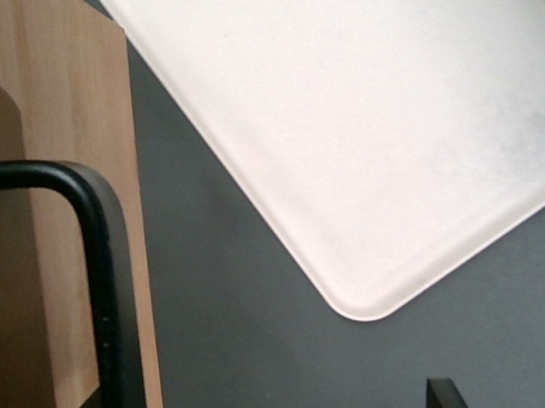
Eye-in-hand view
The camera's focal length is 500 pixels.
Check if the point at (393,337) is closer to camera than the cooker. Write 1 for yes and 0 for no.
I can't find the cooker in this picture.
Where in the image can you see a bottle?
The camera can't see the bottle from here.
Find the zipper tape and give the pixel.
I can't see the zipper tape here.
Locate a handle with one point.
(110,280)
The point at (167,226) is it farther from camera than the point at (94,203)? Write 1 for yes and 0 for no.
1
